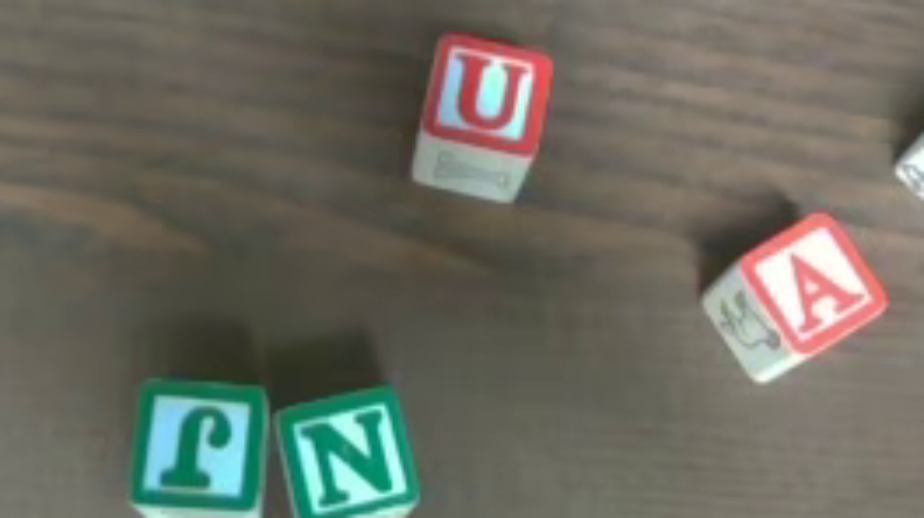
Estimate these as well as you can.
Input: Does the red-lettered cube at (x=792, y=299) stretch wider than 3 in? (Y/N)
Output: N
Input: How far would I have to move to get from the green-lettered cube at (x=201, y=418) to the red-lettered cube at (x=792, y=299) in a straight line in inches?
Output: 5.9 in
